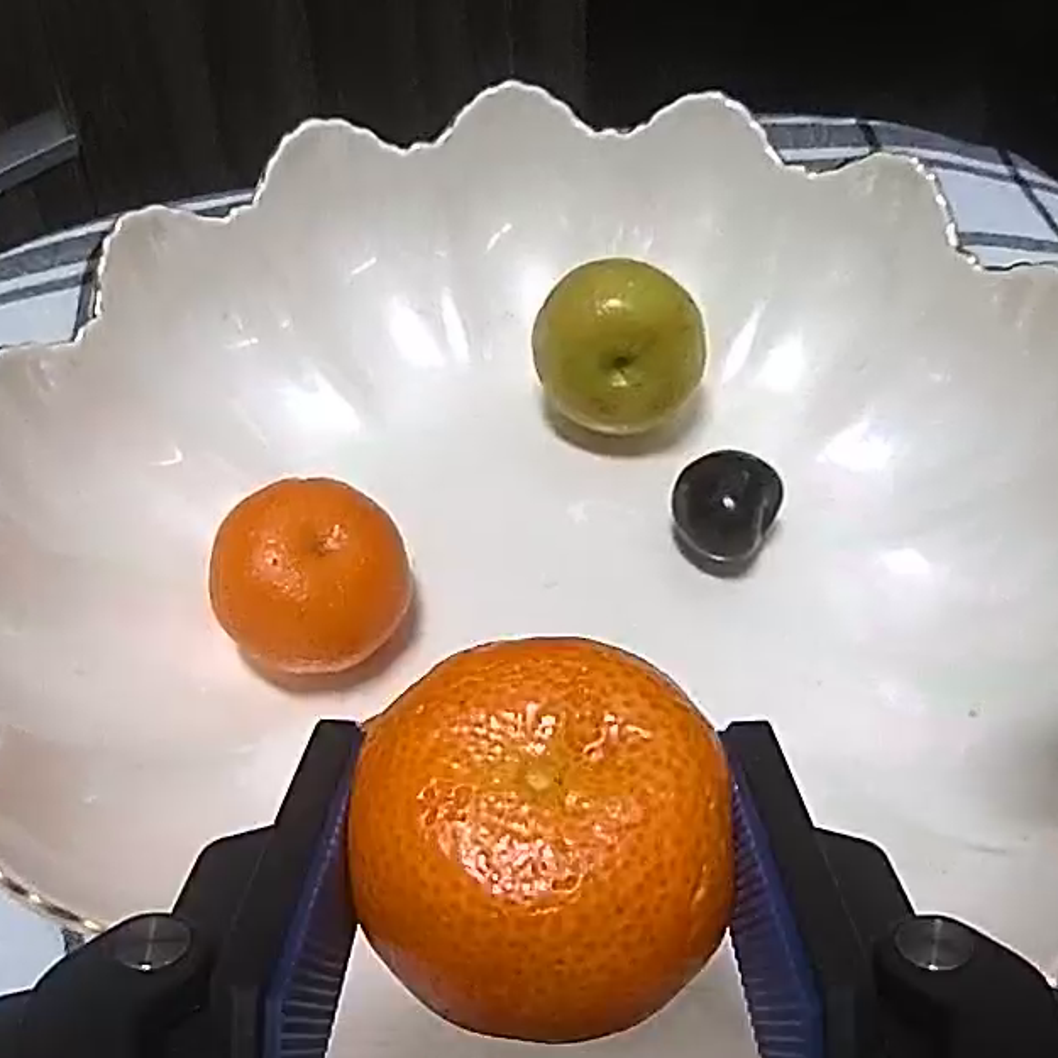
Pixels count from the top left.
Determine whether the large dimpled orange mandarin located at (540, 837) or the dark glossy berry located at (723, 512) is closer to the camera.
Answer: The large dimpled orange mandarin.
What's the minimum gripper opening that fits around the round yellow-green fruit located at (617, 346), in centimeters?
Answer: Around 4.6 centimeters across.
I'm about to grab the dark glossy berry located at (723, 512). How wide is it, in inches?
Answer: I'd put it at 1.1 inches.
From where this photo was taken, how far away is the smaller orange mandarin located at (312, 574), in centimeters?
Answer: The camera is 22.2 centimeters from the smaller orange mandarin located at (312, 574).
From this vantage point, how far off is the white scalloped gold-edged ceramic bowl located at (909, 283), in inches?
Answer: 10.9 inches or so.
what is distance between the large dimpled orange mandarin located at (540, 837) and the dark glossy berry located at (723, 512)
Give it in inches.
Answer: Just about 6.5 inches.
